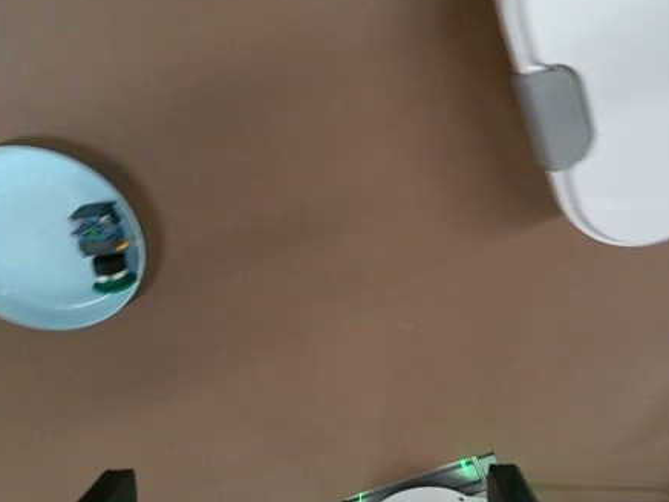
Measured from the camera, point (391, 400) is 654 millimetres away.
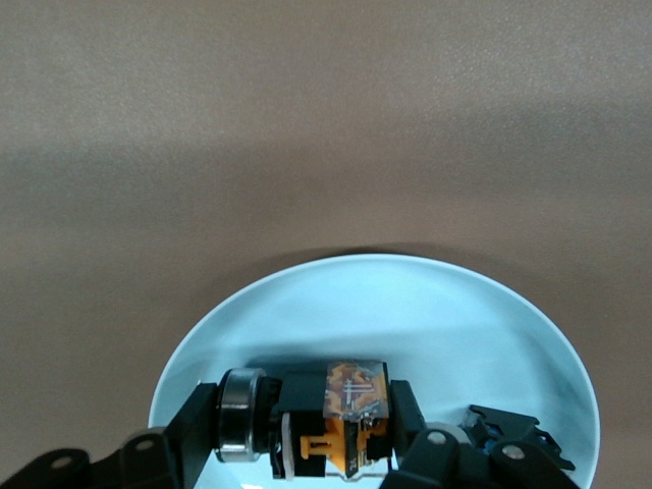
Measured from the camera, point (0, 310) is 166 millimetres away.
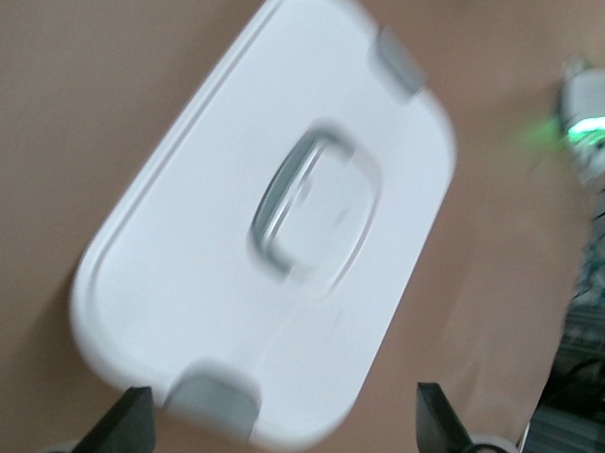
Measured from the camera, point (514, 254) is 782 millimetres away.
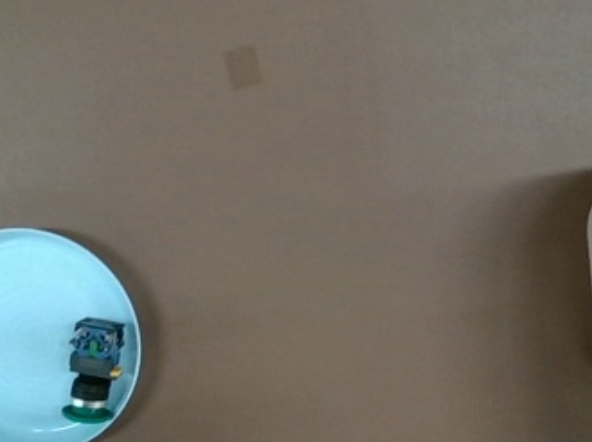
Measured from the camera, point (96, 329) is 530 millimetres away.
